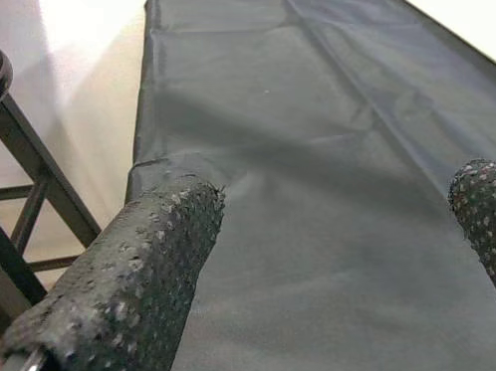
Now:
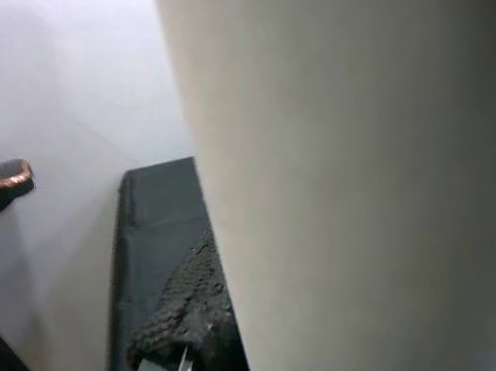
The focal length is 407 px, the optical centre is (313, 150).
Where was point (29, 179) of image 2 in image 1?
out of view
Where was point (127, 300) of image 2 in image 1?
[152, 86]
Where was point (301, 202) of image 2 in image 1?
out of view
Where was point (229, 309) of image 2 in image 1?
out of view
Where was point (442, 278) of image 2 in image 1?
out of view
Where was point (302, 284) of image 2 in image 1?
out of view
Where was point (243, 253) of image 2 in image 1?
out of view
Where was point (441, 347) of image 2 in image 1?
out of view
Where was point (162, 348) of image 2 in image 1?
on the gripper
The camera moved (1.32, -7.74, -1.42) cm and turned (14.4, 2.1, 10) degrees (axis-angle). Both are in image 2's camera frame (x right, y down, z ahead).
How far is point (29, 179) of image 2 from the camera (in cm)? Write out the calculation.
Match in image 1: out of view, so can't triangulate
Depth ~ 43.2 cm
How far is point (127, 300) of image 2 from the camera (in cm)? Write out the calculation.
Match in image 1: (152, 86)
Lens distortion: small
Corrected for the turn = (152, 86) rotated by (-14.4, -2.1, -10) degrees = (134, 219)
Disparity in y = 219 - 300 = -81 px
Pixels from centre = 219 - 150 = 69 px
Depth = (focal length * move down - pixels from centre * move ahead) / disparity = (407 * (-7.74) - 69 * (-1.42)) / (-81) = (-3150.18 - (-97.98)) / (-81) = -3052.2 / (-81) = 37.7 cm
